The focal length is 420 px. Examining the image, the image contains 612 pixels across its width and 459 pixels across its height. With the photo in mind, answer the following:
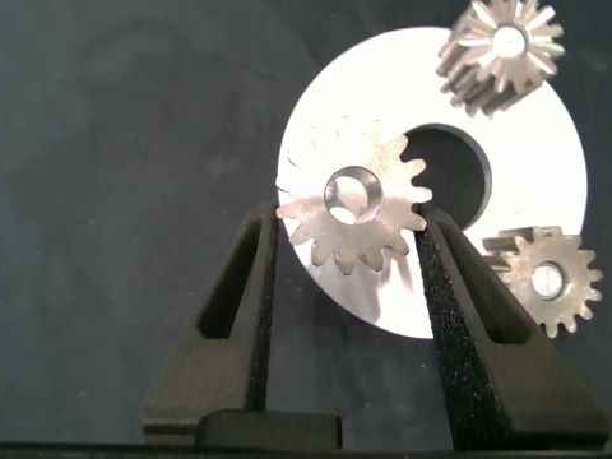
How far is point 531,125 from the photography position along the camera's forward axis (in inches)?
7.17

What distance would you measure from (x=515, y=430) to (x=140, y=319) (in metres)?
0.158

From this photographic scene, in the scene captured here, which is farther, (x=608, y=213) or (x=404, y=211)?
(x=608, y=213)

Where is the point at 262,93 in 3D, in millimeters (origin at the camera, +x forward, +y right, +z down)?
(188, -20, -62)

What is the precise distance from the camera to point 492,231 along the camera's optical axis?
180 millimetres

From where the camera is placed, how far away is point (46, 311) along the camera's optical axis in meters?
0.180

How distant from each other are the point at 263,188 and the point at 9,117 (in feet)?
0.380

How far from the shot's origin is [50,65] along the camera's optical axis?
0.603 feet

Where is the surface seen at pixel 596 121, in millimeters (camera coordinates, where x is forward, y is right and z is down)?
(194, 138, -51)

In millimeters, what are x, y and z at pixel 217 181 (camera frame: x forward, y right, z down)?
(185, -40, -21)

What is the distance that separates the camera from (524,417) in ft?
0.213

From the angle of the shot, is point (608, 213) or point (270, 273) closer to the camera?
point (270, 273)

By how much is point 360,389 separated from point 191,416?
0.135m

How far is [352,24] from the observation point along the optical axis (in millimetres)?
191

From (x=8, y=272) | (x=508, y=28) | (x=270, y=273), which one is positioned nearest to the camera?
(x=270, y=273)

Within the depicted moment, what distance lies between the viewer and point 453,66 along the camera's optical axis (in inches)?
6.74

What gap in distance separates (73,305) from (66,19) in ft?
0.418

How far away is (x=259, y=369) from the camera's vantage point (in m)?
0.076

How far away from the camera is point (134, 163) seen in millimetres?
184

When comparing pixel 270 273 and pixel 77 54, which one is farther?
pixel 77 54

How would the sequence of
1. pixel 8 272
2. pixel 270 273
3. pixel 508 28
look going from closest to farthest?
pixel 270 273 → pixel 508 28 → pixel 8 272

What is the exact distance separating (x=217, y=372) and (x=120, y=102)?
15.5 cm

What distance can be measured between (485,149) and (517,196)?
25 mm
